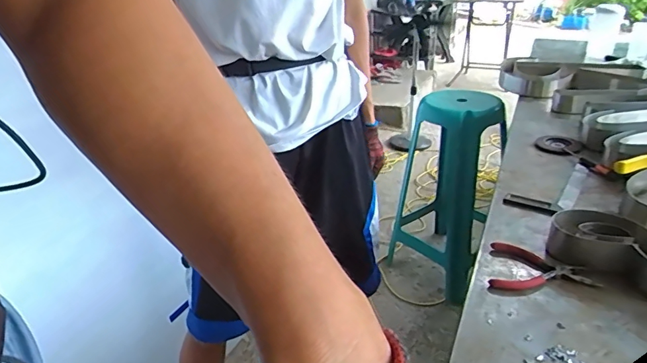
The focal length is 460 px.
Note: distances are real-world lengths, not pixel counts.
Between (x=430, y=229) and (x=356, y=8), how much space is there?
1.430 m

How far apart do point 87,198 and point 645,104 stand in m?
1.424

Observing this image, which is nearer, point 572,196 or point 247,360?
point 572,196

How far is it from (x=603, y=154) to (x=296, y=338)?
108.2 centimetres

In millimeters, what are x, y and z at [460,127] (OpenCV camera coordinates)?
(464, -182, 1566)

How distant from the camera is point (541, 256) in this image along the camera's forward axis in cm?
72.6

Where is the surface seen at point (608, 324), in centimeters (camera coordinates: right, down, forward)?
(36.8, 18.4, 59.4)

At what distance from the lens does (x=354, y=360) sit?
0.565 feet

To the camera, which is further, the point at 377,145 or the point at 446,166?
the point at 446,166

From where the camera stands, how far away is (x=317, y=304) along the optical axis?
17.4 centimetres

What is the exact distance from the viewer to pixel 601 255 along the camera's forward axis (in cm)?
67.5

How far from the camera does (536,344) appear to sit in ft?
1.842

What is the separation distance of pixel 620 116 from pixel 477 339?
0.877 meters

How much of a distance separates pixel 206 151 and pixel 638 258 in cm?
66.9

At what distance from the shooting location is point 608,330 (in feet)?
1.921

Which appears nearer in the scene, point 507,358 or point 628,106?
point 507,358

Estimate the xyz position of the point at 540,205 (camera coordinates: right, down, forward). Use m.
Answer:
(0.403, 0.046, 0.858)

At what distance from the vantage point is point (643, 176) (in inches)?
36.05

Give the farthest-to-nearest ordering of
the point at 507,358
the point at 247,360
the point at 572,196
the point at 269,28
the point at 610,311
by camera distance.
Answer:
the point at 247,360 → the point at 572,196 → the point at 269,28 → the point at 610,311 → the point at 507,358

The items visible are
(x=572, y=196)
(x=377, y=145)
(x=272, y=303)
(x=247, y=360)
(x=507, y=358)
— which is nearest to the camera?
(x=272, y=303)

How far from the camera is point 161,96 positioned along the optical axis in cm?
20.8

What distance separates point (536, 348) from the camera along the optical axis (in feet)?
1.824

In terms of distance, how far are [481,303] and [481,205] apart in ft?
6.293
